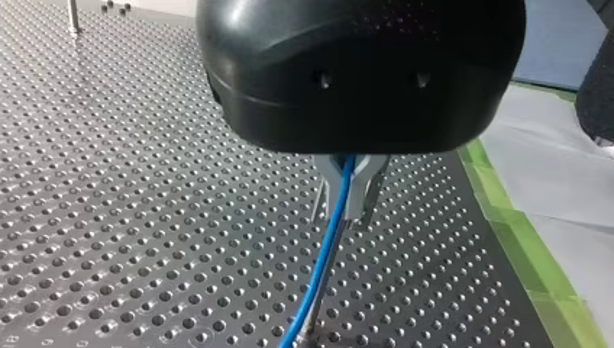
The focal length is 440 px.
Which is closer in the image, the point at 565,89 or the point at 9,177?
the point at 9,177

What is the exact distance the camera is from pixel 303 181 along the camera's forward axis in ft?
1.494

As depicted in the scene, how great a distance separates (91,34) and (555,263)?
0.673 m

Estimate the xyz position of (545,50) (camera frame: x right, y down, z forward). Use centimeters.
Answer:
(49.9, -29.4, 94.6)

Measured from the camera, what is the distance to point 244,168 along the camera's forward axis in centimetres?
45.1

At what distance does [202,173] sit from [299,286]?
161 mm

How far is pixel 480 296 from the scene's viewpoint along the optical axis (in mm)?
368

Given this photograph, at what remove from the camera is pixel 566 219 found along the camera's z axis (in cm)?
49.1

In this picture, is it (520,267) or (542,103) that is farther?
(542,103)

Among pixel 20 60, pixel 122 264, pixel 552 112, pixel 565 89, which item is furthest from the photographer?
pixel 565 89

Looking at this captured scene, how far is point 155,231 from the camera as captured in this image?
1.178 ft

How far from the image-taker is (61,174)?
395 millimetres

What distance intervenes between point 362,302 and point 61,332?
0.205m

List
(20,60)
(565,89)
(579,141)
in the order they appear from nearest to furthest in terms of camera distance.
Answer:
1. (20,60)
2. (579,141)
3. (565,89)

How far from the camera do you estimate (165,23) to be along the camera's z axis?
743 millimetres

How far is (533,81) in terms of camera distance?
87.9 centimetres

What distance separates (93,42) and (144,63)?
0.090 metres

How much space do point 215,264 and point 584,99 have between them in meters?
0.734

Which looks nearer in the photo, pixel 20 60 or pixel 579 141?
pixel 20 60

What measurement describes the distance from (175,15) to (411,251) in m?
0.632

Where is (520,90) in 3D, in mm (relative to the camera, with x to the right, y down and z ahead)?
(393, -183, 833)

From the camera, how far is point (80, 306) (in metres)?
0.292

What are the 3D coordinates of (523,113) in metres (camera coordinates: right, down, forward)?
(0.356, -0.124, 0.743)
